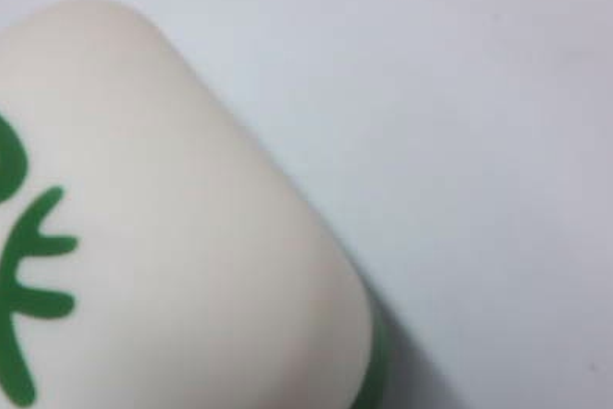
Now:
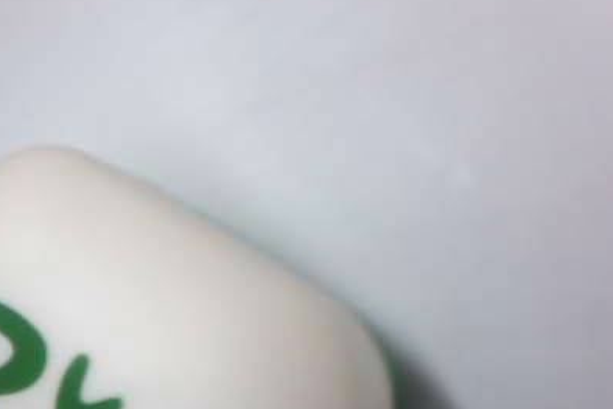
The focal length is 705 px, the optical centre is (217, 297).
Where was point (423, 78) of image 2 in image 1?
out of view
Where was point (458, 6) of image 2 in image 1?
out of view
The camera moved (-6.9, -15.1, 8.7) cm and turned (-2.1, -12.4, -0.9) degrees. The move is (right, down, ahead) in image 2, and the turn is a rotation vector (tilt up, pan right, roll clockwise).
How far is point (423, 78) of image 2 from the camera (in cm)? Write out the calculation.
Match in image 1: out of view, so can't triangulate
Estimated depth ≈ 15.1 cm
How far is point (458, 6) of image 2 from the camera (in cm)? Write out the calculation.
Match in image 1: out of view, so can't triangulate
Estimated depth ≈ 15.0 cm
